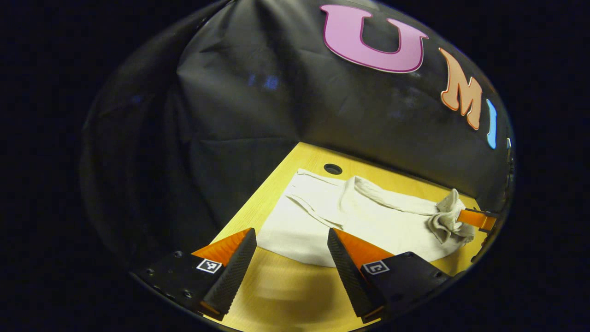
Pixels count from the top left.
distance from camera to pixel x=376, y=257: 3 in
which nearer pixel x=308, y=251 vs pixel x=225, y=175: pixel x=308, y=251
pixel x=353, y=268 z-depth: 3 in
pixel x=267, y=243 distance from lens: 7 in
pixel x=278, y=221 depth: 9 in
